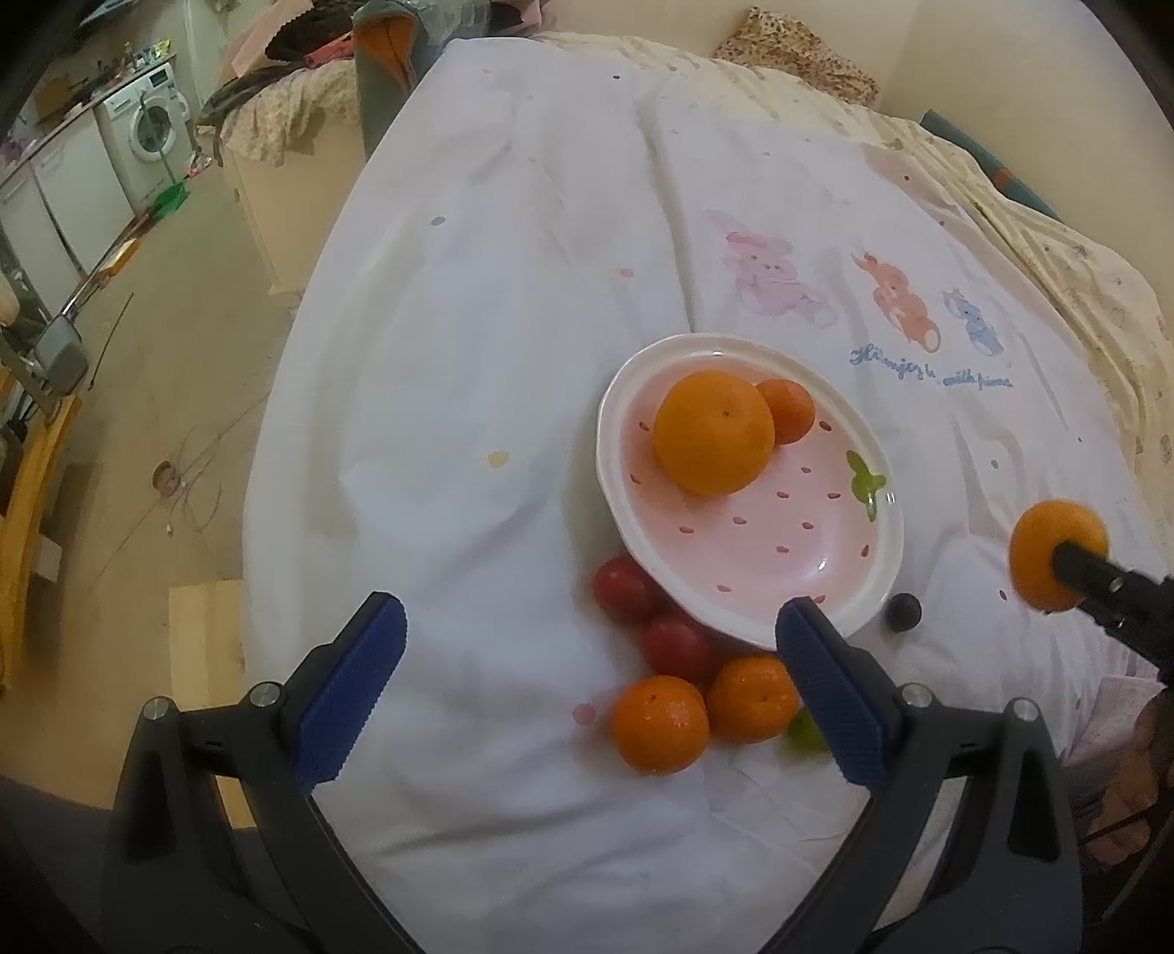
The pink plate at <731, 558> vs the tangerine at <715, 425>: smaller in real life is the tangerine.
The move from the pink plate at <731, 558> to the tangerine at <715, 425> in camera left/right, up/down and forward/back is 16 mm to the left, 67 mm up and 21 mm back.
